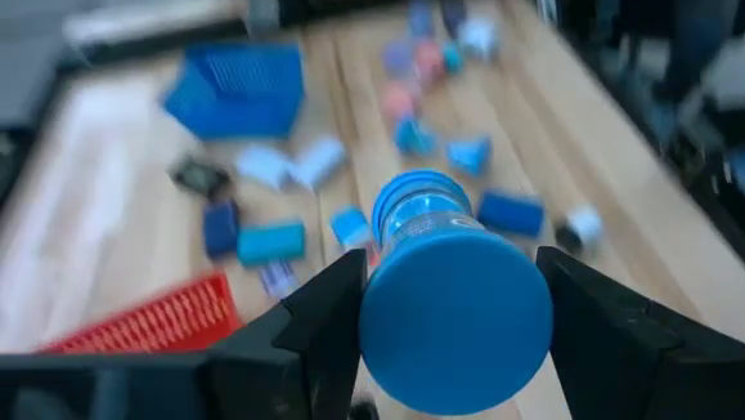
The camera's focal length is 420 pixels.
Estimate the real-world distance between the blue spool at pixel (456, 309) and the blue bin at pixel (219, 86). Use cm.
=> 57.3 cm
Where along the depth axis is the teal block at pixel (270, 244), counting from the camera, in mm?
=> 404 mm
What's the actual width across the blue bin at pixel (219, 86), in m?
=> 0.157 m
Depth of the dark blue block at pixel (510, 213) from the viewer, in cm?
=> 40.2 cm
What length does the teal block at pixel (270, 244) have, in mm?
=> 65 mm
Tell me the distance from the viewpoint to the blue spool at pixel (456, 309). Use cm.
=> 8.9 cm
